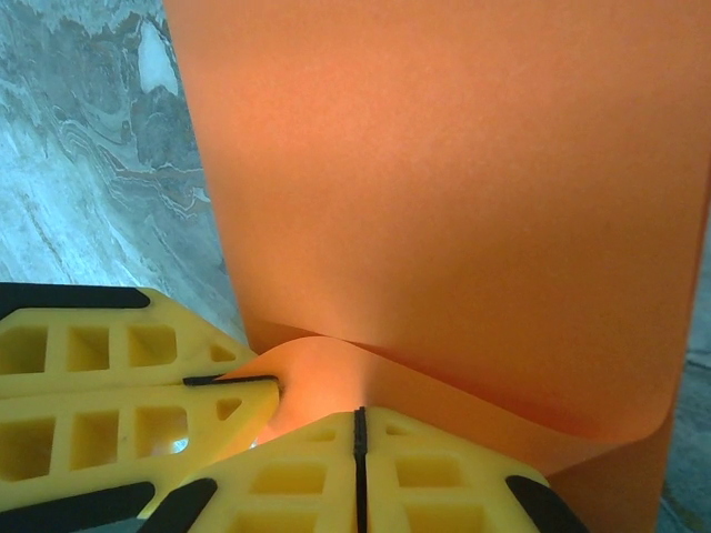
Input: how much further back is the surface at 324,293 compared to the surface at 452,304
Output: About 0.020 meters.
